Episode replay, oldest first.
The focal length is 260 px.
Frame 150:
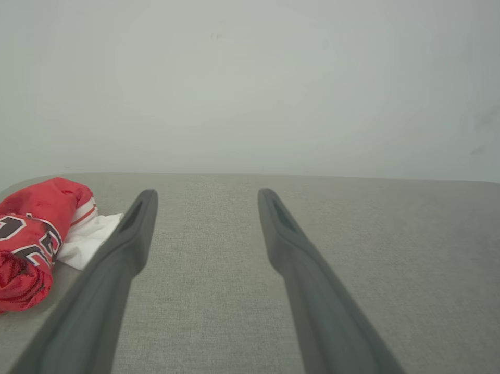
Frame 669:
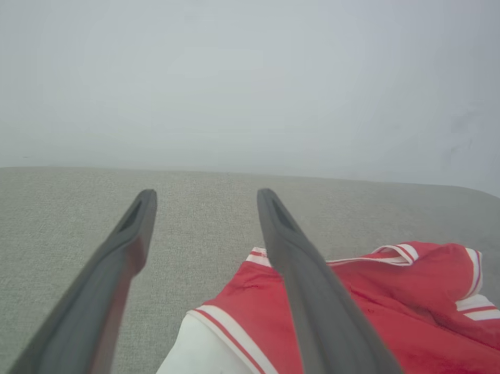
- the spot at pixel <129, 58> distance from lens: 47.1 cm.
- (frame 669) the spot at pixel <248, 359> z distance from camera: 19.2 cm.
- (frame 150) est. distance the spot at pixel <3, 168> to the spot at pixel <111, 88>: 37.6 cm.
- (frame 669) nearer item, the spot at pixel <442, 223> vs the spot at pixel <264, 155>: The spot at pixel <442, 223>.
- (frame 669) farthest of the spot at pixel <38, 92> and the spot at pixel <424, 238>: The spot at pixel <38, 92>.
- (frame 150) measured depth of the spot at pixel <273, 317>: 23.5 cm.
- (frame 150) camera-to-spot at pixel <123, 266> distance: 7.1 cm.
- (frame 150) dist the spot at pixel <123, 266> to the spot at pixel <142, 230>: 1.3 cm.
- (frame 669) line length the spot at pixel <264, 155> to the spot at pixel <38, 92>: 51.8 cm.
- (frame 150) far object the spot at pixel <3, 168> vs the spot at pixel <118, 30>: The spot at pixel <3, 168>.
